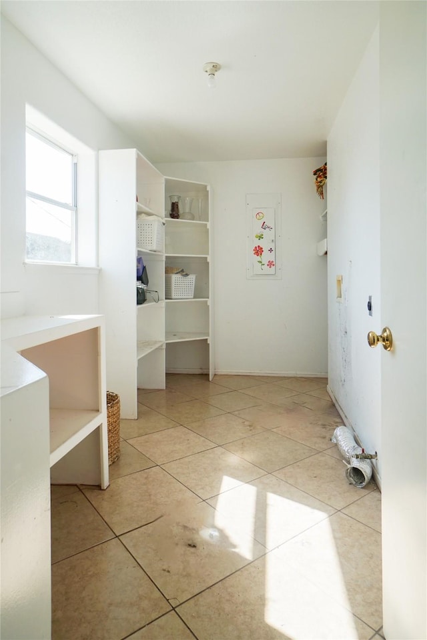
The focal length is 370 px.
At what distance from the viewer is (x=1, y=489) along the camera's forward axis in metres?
0.39

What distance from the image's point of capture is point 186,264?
4160mm

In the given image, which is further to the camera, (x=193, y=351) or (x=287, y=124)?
(x=193, y=351)

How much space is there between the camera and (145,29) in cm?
190

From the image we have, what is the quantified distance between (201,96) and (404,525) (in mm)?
2743

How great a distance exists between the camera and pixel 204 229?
4098 millimetres

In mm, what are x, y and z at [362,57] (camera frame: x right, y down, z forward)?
(853, -1506, 2145)

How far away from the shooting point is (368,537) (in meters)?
1.44

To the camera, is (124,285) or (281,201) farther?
(281,201)

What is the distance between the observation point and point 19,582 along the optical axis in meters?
0.42

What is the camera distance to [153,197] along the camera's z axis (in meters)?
3.51

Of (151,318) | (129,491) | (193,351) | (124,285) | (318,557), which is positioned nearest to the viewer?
(318,557)

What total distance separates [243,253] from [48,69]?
2.42 meters

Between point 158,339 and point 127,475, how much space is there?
5.60ft

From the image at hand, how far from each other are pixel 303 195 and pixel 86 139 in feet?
7.48

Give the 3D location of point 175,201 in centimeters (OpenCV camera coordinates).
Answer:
(-38, -120, 379)

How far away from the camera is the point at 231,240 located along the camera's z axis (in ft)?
13.4

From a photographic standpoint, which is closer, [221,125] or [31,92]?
[31,92]

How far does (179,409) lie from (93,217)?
1.61 meters

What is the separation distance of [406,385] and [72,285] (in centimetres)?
218

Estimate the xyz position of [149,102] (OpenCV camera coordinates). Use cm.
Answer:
(-46, -157, 271)

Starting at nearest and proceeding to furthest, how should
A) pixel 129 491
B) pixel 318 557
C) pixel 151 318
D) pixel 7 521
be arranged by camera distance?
pixel 7 521
pixel 318 557
pixel 129 491
pixel 151 318

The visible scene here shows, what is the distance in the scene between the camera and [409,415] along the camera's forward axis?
77 centimetres
